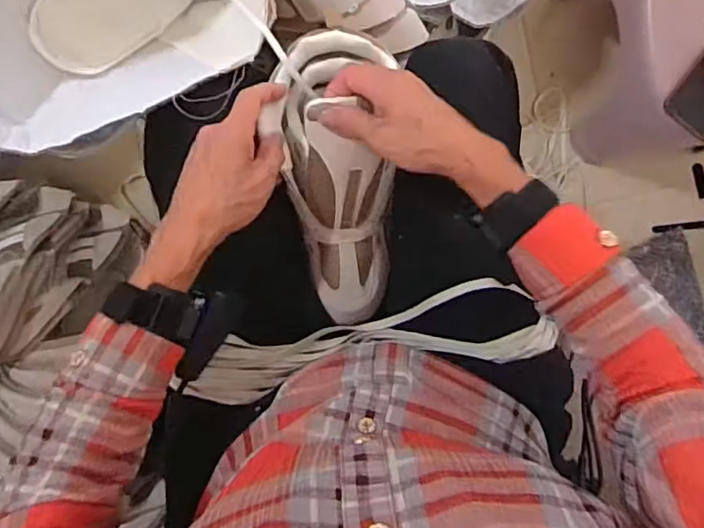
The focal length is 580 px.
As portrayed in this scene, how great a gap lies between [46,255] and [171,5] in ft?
1.085

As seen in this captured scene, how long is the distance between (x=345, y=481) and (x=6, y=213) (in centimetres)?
60.5

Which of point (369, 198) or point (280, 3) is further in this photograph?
point (280, 3)

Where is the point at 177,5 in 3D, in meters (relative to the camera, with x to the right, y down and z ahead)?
(-0.152, -0.228, 0.504)

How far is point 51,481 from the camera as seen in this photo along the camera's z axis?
356 mm

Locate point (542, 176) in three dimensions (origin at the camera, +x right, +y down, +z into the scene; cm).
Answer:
(29.9, -13.7, 88.7)

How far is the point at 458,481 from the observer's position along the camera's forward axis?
28.4cm

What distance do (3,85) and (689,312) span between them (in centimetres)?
92.4

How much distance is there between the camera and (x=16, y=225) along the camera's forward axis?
2.294 feet

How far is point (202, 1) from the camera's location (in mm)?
524

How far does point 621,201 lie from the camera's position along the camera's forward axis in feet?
2.894

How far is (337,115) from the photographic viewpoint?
0.427 metres

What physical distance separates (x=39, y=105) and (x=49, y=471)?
273mm

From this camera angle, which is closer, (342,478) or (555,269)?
(342,478)

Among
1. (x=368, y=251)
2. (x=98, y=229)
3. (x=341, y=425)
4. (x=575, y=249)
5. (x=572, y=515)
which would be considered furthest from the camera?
(x=98, y=229)

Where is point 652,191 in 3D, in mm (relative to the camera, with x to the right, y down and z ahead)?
(478, -115, 891)

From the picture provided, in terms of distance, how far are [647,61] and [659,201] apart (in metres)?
0.278

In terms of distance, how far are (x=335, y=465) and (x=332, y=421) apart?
11.1 cm

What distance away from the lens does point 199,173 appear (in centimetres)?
41.6

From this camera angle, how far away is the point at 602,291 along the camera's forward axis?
0.363 m

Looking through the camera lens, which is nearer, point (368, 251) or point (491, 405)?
point (491, 405)

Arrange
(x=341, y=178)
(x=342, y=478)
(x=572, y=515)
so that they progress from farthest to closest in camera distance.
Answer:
(x=341, y=178)
(x=342, y=478)
(x=572, y=515)

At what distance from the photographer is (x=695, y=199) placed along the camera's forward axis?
92.6cm
